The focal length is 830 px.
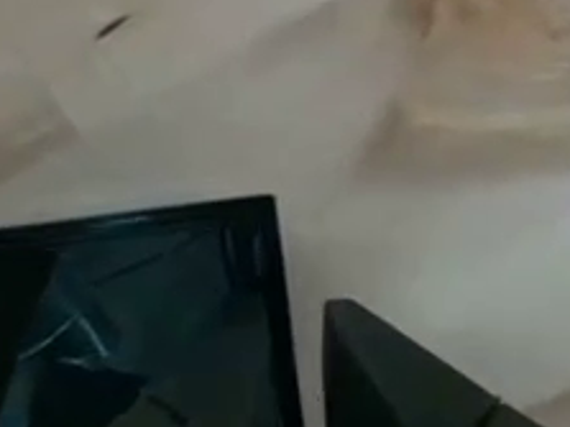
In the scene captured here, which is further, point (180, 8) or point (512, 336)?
point (512, 336)

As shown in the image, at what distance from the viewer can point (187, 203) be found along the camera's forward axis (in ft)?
0.40

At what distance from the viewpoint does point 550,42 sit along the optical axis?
0.11 m

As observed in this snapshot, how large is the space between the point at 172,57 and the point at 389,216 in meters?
0.04

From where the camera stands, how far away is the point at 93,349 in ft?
0.41

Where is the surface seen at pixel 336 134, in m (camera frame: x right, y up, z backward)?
(0.007, 0.011, -0.119)

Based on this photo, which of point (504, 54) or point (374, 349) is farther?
point (504, 54)

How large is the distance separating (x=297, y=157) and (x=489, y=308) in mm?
41

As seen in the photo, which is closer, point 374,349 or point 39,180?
point 374,349

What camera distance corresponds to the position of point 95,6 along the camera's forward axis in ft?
0.35

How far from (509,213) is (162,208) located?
5.2 centimetres

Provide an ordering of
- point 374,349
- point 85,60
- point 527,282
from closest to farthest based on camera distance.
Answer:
point 374,349, point 85,60, point 527,282

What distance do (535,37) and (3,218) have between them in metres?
0.08

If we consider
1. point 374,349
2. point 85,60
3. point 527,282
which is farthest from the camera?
point 527,282

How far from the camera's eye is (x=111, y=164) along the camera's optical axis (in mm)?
119

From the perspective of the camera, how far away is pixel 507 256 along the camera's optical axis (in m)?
0.13

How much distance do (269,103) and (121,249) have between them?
30 millimetres

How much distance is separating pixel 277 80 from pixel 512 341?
60mm

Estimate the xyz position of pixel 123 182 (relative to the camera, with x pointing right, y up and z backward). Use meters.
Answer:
(-0.024, 0.005, -0.121)

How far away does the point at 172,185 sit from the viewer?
0.398 ft

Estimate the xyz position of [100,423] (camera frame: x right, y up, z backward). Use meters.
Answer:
(-0.030, -0.034, -0.132)

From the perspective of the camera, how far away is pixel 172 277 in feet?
0.40

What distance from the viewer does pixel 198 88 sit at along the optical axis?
0.11 m
